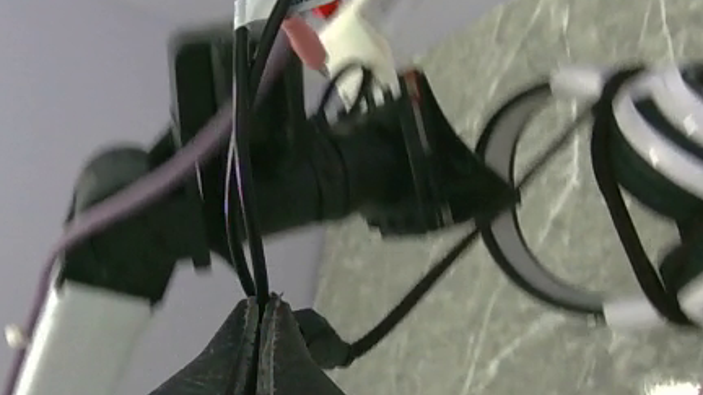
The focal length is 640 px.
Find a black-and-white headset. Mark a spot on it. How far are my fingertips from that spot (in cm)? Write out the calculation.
Where the fingertips would meet: pixel (262, 315), depth ≈ 14.9 cm
Black-and-white headset: pixel (694, 140), depth ≈ 28.5 cm
Forward = object depth − fingertip depth = 28.5 − 14.9 = 13.6 cm
Right of the fingertips ≈ 18.9 cm
Down from the fingertips ≈ -6.1 cm
Total distance = √(forward² + right² + down²) = √(13.6² + 18.9² + (-6.1)²) = 24.1 cm
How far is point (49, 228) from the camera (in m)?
0.853
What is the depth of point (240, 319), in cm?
12.8
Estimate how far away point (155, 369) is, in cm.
88.5
